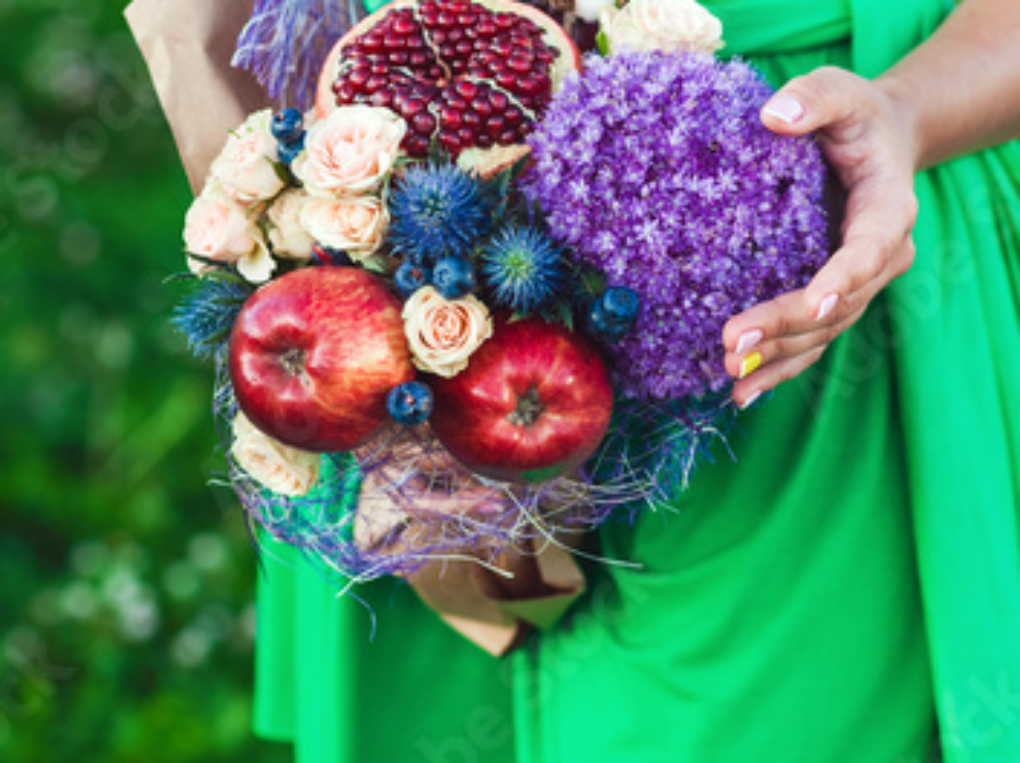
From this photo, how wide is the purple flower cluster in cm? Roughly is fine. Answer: 13 centimetres.
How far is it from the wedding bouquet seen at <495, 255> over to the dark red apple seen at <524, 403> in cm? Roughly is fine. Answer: 6 centimetres.
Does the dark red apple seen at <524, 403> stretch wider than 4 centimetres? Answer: Yes.
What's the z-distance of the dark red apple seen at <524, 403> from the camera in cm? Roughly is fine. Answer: 81 centimetres.
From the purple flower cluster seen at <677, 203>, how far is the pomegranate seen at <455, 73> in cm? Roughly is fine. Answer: 11 centimetres.
